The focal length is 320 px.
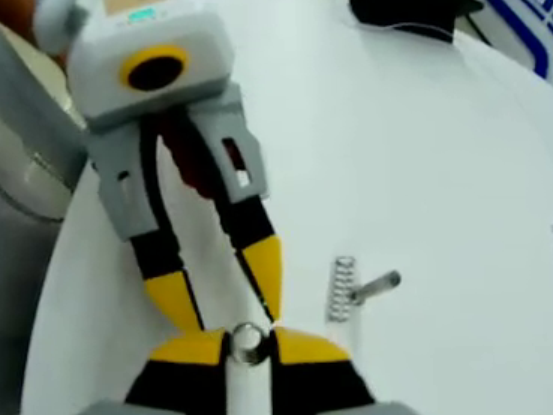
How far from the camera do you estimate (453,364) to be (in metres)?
0.23

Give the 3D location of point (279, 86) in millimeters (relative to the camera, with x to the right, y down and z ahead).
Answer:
(5, -134, 332)

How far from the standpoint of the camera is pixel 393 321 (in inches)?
9.32

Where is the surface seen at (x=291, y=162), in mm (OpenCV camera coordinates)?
(14, -41, 287)

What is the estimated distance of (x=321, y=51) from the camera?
0.38 metres

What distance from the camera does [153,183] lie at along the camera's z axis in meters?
0.16

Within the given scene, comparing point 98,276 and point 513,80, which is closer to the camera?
point 98,276

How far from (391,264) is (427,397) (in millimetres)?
127

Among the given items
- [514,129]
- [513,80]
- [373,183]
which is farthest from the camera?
[513,80]

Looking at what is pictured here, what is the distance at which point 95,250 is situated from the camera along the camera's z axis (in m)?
0.21

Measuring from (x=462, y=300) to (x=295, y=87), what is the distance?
0.29 meters

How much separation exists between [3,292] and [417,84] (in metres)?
0.54

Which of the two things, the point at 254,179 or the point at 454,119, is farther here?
the point at 454,119

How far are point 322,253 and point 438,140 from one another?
0.725ft

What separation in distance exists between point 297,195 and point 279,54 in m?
0.20

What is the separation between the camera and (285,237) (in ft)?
0.83

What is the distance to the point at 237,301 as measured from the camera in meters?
0.22

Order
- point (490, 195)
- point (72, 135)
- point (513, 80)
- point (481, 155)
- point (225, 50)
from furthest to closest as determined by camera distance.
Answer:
point (513, 80) > point (481, 155) > point (490, 195) > point (72, 135) > point (225, 50)

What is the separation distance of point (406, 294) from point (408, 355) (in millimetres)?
54

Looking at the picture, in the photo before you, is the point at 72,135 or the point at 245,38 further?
the point at 245,38

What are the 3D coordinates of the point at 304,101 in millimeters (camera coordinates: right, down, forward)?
(32, -115, 329)

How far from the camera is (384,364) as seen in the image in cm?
21.9

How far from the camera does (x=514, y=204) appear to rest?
33.0 cm
